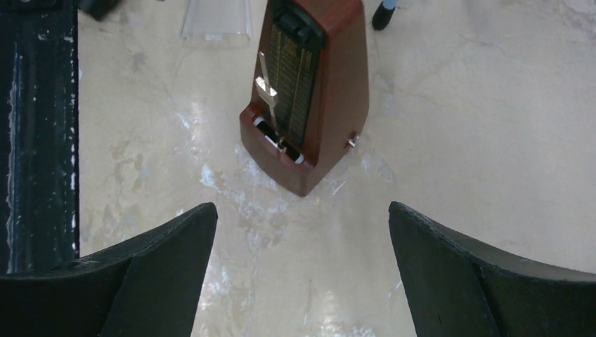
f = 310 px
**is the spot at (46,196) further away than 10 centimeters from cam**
Yep.

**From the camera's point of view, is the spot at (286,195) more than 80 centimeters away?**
Nope.

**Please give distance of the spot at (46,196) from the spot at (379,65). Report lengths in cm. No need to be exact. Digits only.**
39

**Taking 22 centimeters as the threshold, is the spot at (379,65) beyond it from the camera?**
Yep.

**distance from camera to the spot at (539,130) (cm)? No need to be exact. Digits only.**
33

